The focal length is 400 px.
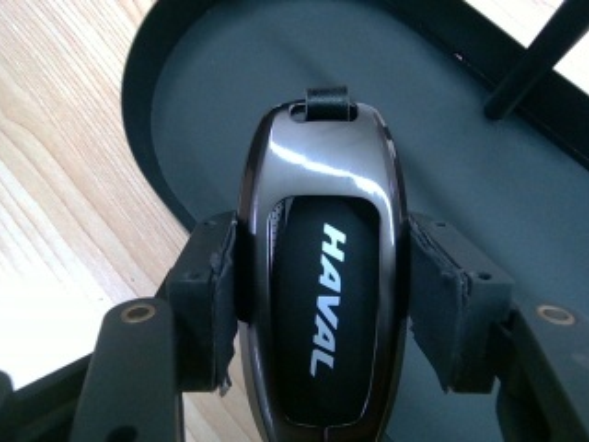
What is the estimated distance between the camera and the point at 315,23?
21.0 centimetres

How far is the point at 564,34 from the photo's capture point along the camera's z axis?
0.13 metres

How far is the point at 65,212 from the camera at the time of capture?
0.21 m

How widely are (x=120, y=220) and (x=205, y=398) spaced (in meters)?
0.10

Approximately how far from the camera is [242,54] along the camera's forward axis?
0.21 meters

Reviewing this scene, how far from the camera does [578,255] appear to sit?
175mm

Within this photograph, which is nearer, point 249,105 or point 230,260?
point 230,260

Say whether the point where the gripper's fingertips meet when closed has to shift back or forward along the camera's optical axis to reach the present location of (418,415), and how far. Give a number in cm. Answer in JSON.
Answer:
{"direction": "forward", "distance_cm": 5.8}

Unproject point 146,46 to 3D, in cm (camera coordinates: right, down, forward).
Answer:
(-7.4, -8.7, 19.7)

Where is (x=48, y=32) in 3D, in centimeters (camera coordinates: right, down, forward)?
(-14.3, -11.0, 22.8)

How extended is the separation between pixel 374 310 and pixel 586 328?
35mm

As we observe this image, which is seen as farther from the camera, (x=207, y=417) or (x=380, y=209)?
(x=207, y=417)

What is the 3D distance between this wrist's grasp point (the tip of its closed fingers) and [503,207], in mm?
113

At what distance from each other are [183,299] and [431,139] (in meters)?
0.16

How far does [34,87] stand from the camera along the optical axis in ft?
0.73

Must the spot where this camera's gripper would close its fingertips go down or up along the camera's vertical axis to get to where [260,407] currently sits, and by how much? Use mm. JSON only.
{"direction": "down", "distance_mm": 33}

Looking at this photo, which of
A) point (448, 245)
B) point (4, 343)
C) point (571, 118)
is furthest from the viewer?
point (4, 343)

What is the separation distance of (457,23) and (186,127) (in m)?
0.14

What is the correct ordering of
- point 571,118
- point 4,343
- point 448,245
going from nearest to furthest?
point 448,245 < point 571,118 < point 4,343

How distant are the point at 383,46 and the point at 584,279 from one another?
141mm

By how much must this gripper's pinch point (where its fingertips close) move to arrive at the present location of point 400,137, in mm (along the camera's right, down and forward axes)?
(44, -47, 81)

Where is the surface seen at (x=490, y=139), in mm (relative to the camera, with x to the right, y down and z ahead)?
(92, -38, 189)

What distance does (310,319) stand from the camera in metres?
0.09

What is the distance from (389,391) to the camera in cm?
8.4

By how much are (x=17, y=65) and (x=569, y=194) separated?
11.71 inches

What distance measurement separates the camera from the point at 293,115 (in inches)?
3.54

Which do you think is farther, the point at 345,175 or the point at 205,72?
the point at 205,72
